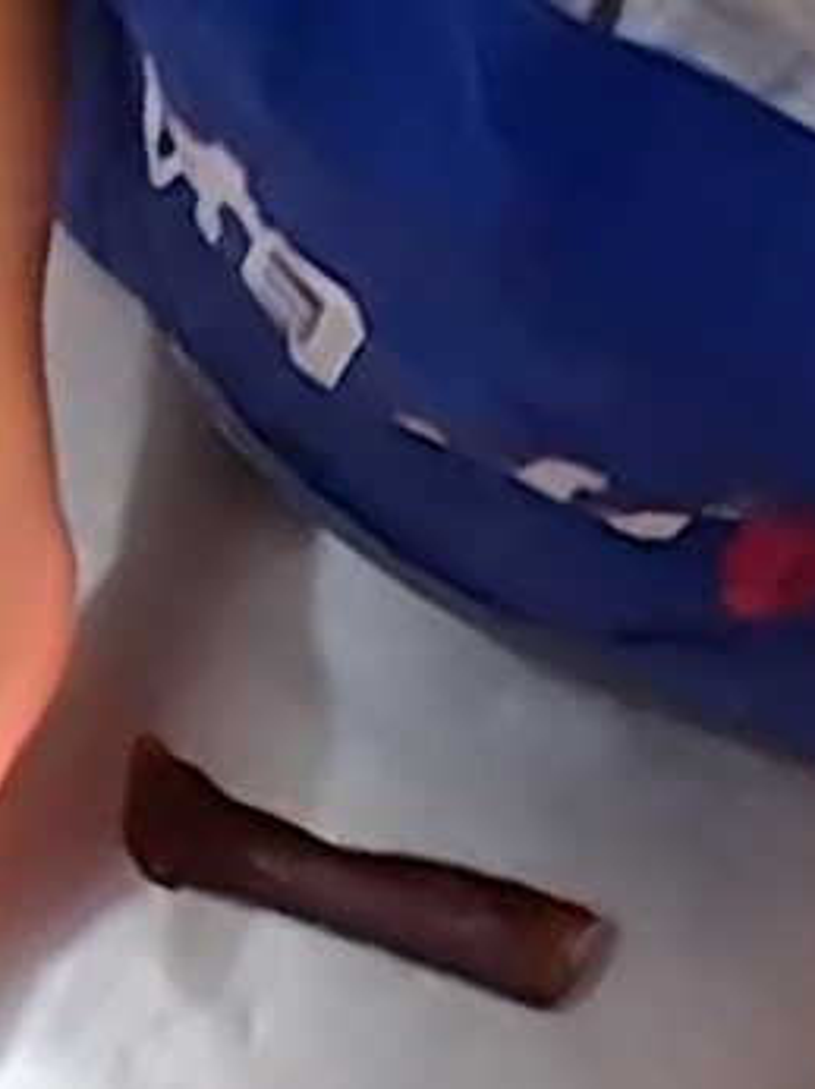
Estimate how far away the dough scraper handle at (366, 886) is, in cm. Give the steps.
Endpoints: (124, 800), (595, 982)
Actual span ≈ 14.5 cm
Span in pixels = sqrt((595 - 124)^2 + (982 - 800)^2) = 505 px
Focal length ≈ 2150 px
Distance = focal length * actual span / span in pixels = 2150 * 14.5 / 505 = 61.7 cm
